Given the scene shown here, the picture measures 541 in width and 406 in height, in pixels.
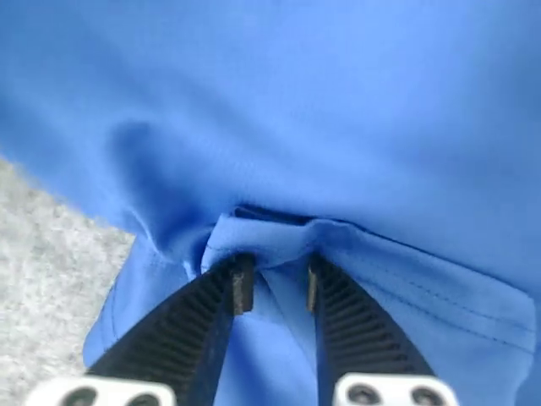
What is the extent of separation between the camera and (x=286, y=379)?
5.59 inches

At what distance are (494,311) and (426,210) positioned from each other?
0.148ft

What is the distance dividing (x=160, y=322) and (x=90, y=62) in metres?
0.08

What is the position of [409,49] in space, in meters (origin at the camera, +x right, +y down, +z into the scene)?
(0.040, -0.042, 0.109)

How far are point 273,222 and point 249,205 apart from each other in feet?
0.03

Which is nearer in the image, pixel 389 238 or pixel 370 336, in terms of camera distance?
pixel 370 336

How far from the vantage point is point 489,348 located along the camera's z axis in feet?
0.43

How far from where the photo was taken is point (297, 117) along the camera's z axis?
11.4 cm

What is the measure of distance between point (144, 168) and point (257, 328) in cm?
6.7

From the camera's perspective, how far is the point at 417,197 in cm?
11.8

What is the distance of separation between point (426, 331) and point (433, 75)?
0.270 feet

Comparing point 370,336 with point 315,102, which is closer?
point 370,336

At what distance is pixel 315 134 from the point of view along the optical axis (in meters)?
0.12

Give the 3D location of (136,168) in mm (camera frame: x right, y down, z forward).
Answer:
(-40, -9, 119)

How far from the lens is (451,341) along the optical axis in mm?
131

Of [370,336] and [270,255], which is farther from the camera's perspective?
[270,255]

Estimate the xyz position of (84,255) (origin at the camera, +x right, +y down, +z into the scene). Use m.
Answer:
(-0.062, 0.019, 0.131)

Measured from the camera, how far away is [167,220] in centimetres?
12.5

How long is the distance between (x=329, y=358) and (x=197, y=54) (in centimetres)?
8.7

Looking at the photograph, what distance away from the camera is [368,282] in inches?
5.07

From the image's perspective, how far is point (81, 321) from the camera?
5.67 inches
